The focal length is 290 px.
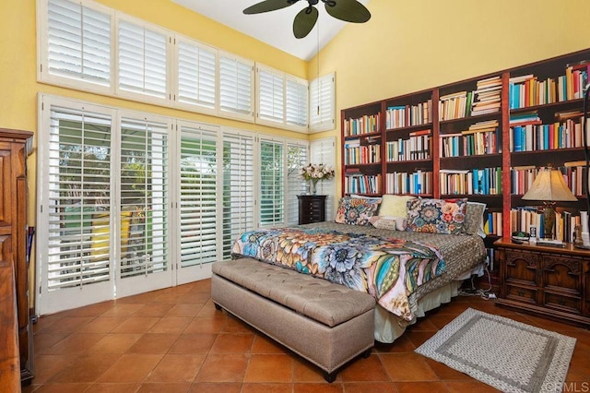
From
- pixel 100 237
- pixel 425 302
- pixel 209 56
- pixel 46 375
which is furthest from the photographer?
pixel 209 56

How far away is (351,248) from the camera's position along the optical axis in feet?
7.61

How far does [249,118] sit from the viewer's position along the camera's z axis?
4332mm

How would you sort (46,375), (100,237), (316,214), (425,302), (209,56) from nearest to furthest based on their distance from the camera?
(46,375) → (425,302) → (100,237) → (209,56) → (316,214)

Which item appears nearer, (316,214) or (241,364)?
(241,364)

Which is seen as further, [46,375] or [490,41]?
[490,41]

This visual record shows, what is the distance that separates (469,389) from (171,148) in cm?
353

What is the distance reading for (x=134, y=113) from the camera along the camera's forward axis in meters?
3.25

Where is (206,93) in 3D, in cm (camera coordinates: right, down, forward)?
(-117, -135, 385)

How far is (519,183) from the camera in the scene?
10.2ft

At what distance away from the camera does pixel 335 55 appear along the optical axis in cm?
485

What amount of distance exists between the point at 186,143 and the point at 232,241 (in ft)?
4.73

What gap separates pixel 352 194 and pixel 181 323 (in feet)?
9.91

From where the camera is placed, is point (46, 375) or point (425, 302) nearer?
point (46, 375)

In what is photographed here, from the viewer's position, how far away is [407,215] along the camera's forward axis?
3.51 m

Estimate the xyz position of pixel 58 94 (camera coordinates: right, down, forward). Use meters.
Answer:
(-2.27, -0.98, 2.81)

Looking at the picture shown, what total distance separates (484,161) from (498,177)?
0.99 ft

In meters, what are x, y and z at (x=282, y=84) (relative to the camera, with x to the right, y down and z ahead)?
(-0.20, -1.83, 4.79)

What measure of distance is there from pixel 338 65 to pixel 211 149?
8.33 feet

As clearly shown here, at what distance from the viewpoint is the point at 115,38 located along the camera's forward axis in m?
3.06

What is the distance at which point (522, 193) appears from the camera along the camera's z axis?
3104 millimetres

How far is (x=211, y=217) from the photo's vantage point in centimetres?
387

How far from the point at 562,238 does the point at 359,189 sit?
7.78 ft
